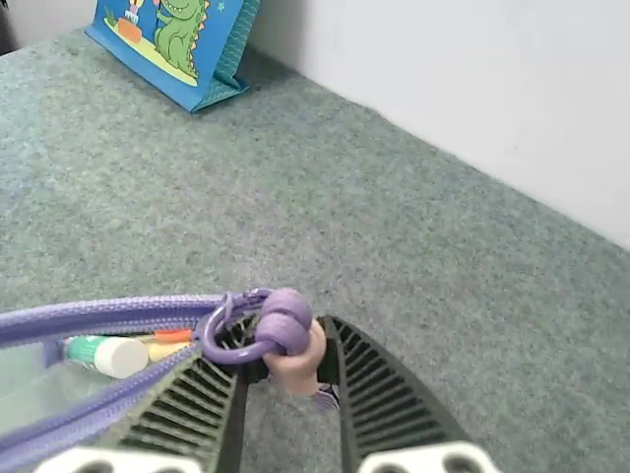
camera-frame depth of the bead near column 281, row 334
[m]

~0.107 metres

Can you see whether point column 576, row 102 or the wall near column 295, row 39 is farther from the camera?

the wall near column 295, row 39

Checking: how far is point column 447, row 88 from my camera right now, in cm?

~43.8 centimetres

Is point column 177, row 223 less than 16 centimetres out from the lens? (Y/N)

N

